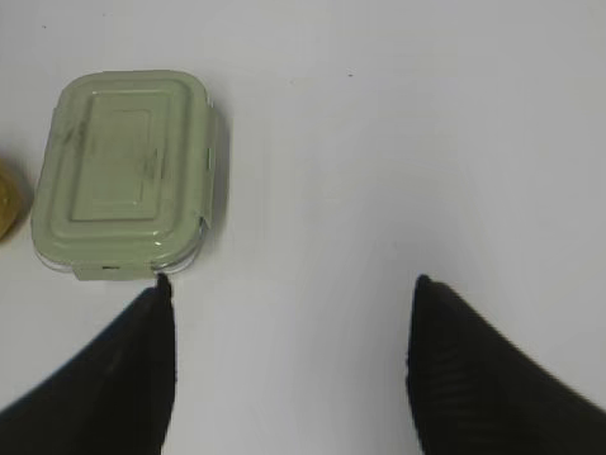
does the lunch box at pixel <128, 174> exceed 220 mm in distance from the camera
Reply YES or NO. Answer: YES.
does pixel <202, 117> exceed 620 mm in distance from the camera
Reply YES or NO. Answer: NO.
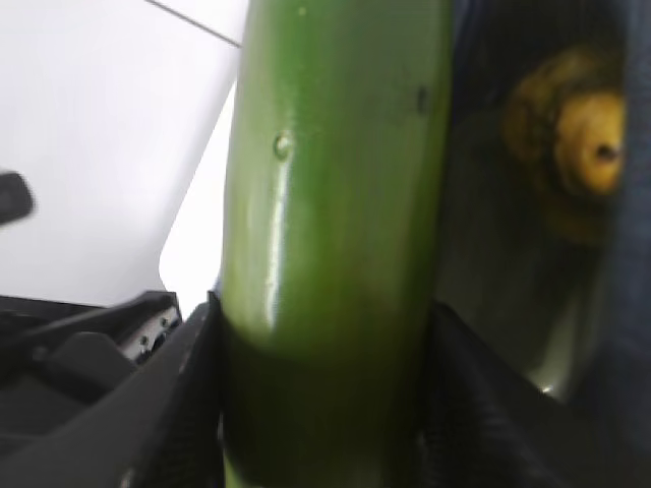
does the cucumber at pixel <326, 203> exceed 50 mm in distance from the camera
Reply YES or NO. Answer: YES.
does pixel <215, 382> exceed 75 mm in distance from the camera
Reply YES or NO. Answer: YES.
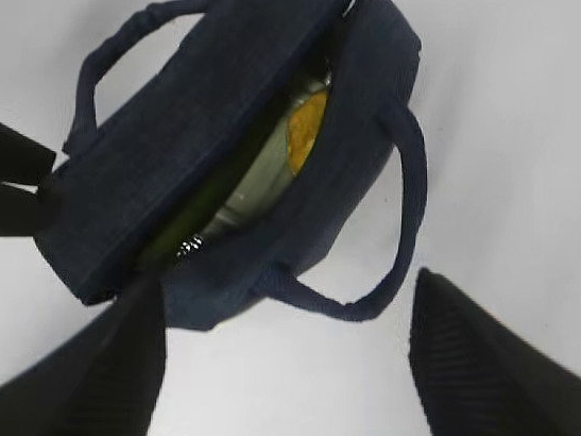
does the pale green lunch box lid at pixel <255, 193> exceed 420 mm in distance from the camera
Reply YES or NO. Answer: NO.
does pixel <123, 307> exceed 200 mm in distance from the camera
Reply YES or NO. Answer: NO.
